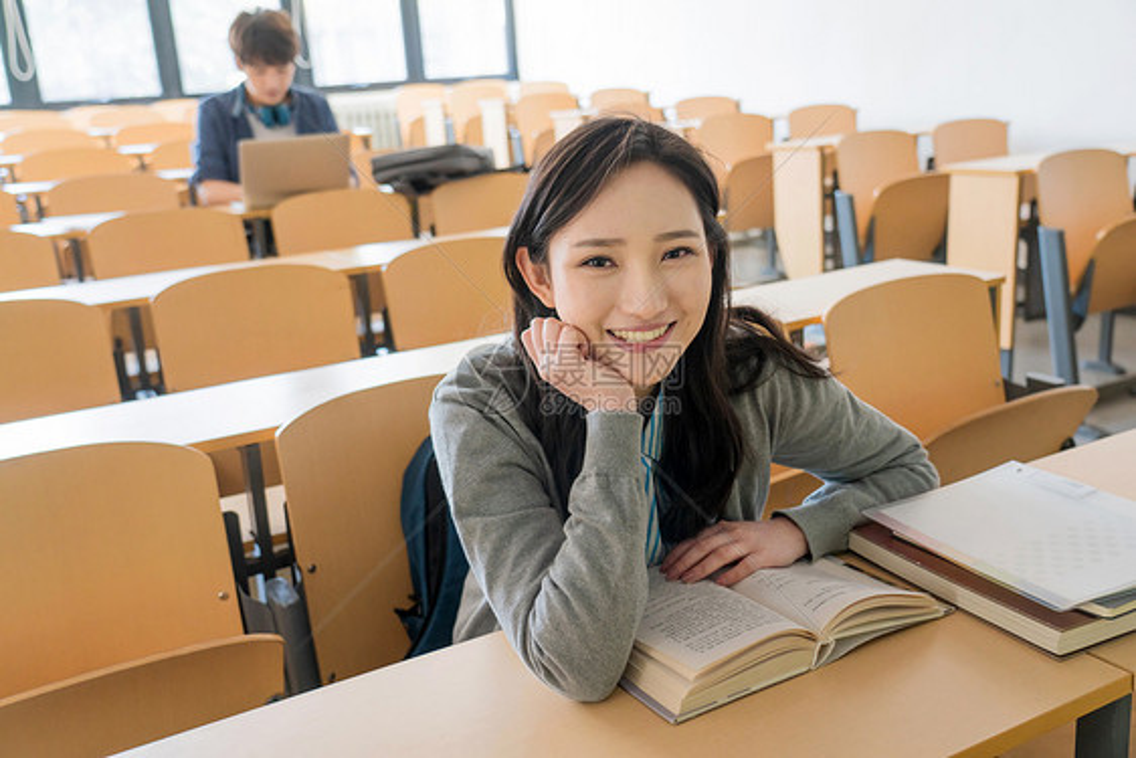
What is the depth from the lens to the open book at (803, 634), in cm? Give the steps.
Edge pixels: (644, 704), (924, 592)
True size across the view ≈ 27.5 cm
Apparent size = √((924 - 644)² + (704 - 592)²) = 302 px
Focal length ≈ 950 px
Distance from the camera = focal length × true size / apparent size = 950 × 27.5 / 302 = 86.5 cm
